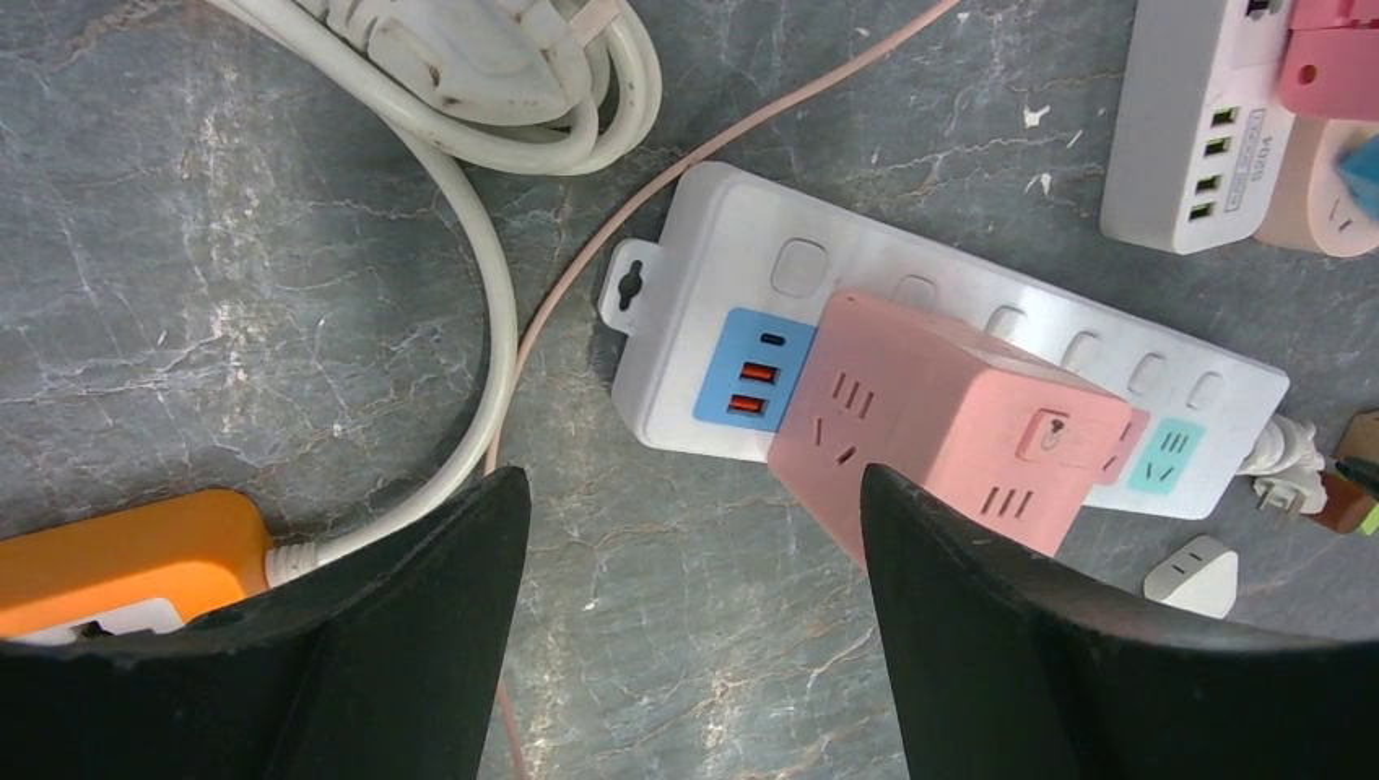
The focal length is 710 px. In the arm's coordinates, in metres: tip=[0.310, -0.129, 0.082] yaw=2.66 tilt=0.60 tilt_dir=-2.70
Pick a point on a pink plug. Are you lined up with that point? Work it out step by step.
Pink plug: at (921, 398)
Spot straight below the gripper: (599, 361)
Offset right in the image ≈ 0.055 m
Offset up in the image ≈ 0.011 m, ignoring height (the point only appears below the landing spot because of the viewpoint)
Image right, in the arm's axes = (cos(yaw), sin(yaw)) = (cos(2.66), sin(2.66)) = (-0.886, 0.463)
Image up, in the arm's axes = (-sin(yaw), cos(yaw)) = (-0.463, -0.886)
Move = offset right × image right + offset up × image up = 0.055 × (-0.886, 0.463) + 0.011 × (-0.463, -0.886) = (-0.054, 0.016) m
Goal = tip + move = (0.310, -0.129) + (-0.054, 0.016) = (0.256, -0.113) m
Length of the move = √((-0.054)² + 0.016²) = 0.056 m
Lined up (within 0.02 m)? 0.056 ≥ 0.02, so no
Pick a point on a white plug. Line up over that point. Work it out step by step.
White plug: at (1189, 584)
Spot straight below the gripper: (599, 361)
Offset right in the image ≈ 0.323 m
Offset up in the image ≈ -0.177 m
Image right, in the arm's axes = (cos(yaw), sin(yaw)) = (cos(2.66), sin(2.66)) = (-0.886, 0.463)
Image up, in the arm's axes = (-sin(yaw), cos(yaw)) = (-0.463, -0.886)
Move = offset right × image right + offset up × image up = 0.323 × (-0.886, 0.463) + (-0.177) × (-0.463, -0.886) = (-0.204, 0.306) m
Goal = tip + move = (0.310, -0.129) + (-0.204, 0.306) = (0.106, 0.177) m
Length of the move = √((-0.204)² + 0.306²) = 0.368 m
Lined up to begin with (within 0.02 m)? 0.368 ≥ 0.02, so no
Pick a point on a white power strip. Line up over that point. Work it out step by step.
White power strip: at (1204, 122)
Spot straight below the gripper: (599, 361)
Offset right in the image ≈ 0.196 m
Offset up in the image ≈ 0.066 m
Image right, in the arm's axes = (cos(yaw), sin(yaw)) = (cos(2.66), sin(2.66)) = (-0.886, 0.463)
Image up, in the arm's axes = (-sin(yaw), cos(yaw)) = (-0.463, -0.886)
Move = offset right × image right + offset up × image up = 0.196 × (-0.886, 0.463) + 0.066 × (-0.463, -0.886) = (-0.204, 0.032) m
Goal = tip + move = (0.310, -0.129) + (-0.204, 0.032) = (0.106, -0.097) m
Length of the move = √((-0.204)² + 0.032²) = 0.206 m
Lined up to begin with (within 0.02 m)? 0.206 ≥ 0.02, so no
